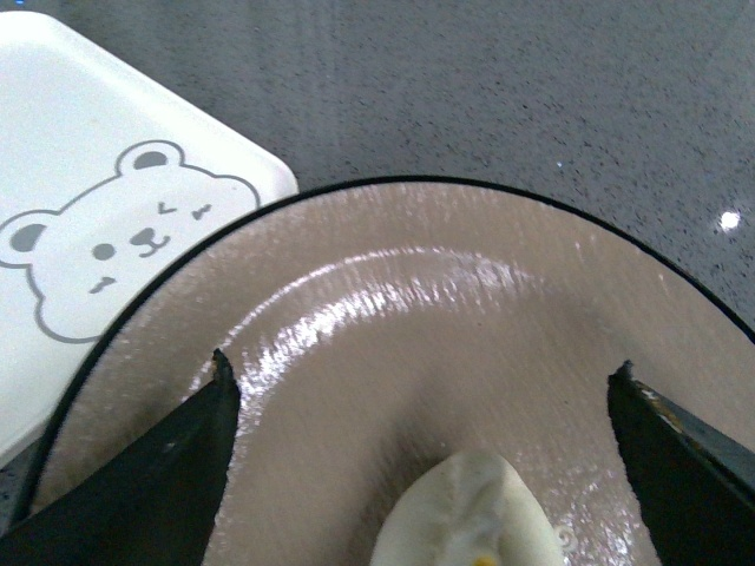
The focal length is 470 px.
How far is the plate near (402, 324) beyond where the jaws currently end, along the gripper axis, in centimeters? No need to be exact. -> Approximately 6 centimeters.
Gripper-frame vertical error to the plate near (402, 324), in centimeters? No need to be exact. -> 3 centimeters down.
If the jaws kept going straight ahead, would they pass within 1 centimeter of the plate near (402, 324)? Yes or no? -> No.
